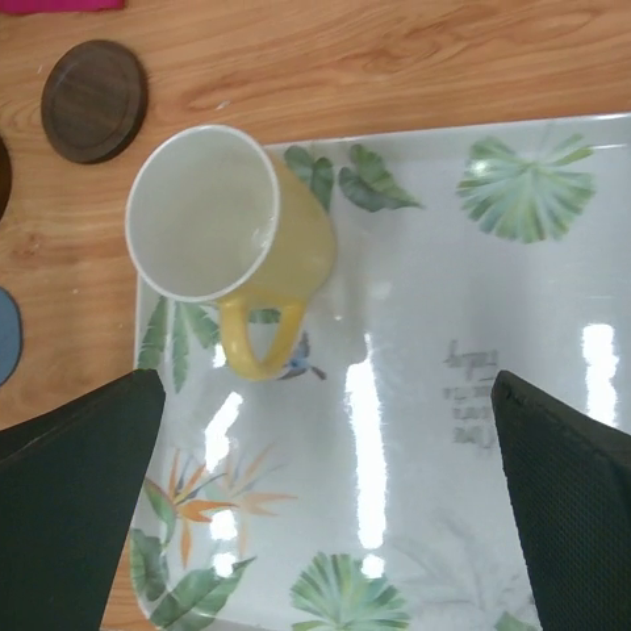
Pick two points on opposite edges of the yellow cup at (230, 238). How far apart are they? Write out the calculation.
Real size ≈ 11.5 cm
Opposite edges: (150, 158), (304, 312)
Apparent size = √((304 - 150)² + (312 - 158)²) = 218 px
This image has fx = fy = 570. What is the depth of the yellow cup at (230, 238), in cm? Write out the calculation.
Depth = focal length × real size / apparent size = 570 × 11.5 / 218 = 30.1 cm
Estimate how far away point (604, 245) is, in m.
0.29
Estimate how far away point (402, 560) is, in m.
0.32
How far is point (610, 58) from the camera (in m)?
0.30
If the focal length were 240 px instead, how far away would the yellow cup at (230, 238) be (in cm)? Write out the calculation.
Depth = focal length × real size / apparent size = 240 × 11.5 / 218 = 12.7 cm
